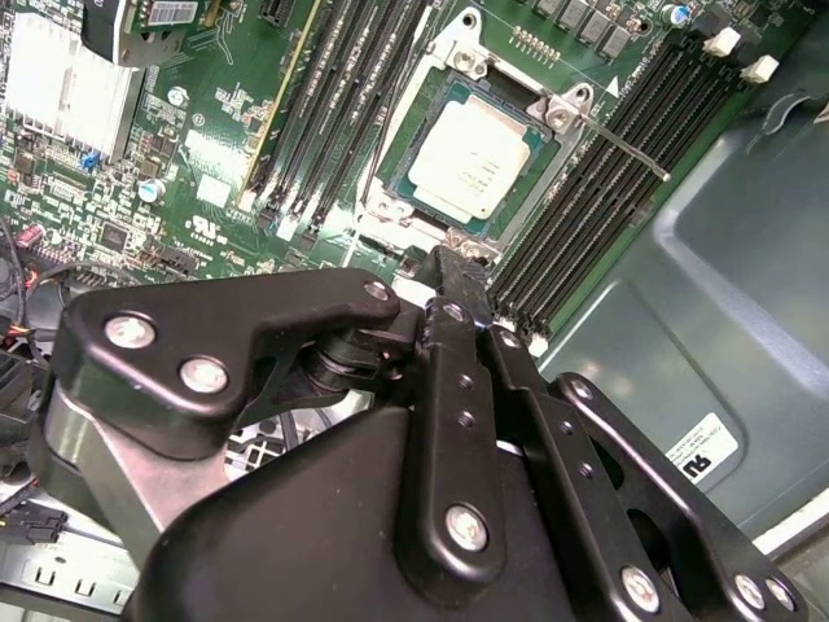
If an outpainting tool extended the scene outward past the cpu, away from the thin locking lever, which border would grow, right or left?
left
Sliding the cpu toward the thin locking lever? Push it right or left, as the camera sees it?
right
